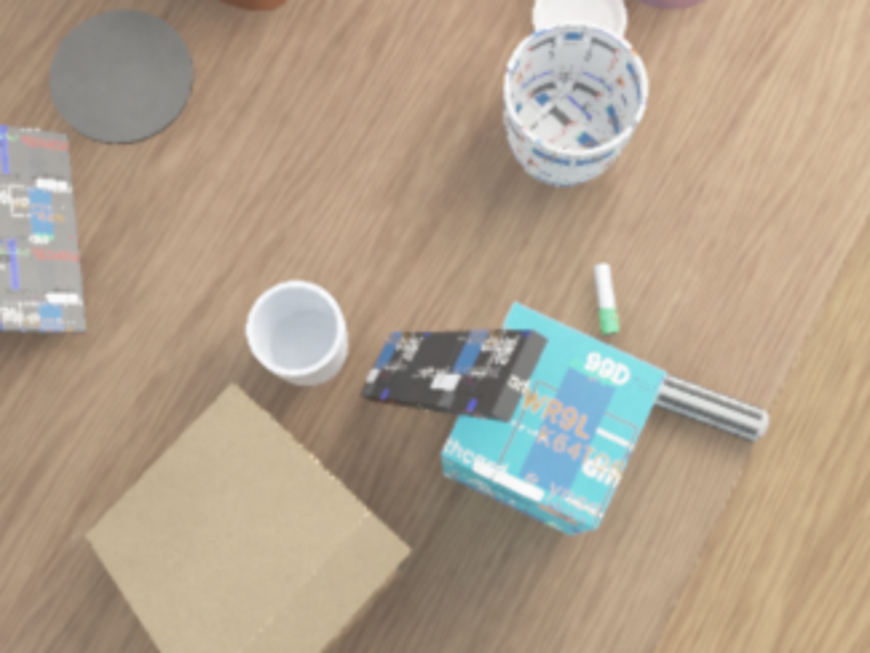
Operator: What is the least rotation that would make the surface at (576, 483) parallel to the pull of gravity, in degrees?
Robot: 90
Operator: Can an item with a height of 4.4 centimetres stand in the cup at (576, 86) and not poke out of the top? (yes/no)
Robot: yes
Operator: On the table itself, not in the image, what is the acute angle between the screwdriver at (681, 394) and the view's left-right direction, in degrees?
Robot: 21
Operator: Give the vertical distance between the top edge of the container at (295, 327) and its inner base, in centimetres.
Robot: 5.2
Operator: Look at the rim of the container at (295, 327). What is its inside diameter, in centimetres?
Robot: 5.1
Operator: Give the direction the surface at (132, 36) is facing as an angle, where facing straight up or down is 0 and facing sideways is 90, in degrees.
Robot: 0
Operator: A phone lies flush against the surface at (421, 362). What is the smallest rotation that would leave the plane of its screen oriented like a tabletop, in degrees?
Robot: 64
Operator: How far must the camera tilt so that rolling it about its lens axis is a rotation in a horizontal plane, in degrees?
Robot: 13
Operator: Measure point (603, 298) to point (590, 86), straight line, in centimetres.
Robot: 14.2
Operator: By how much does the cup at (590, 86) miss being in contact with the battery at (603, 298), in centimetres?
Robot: 5.4
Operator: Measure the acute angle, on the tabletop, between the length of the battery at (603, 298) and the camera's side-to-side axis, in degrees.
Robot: 84
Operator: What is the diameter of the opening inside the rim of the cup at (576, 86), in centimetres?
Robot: 8.0
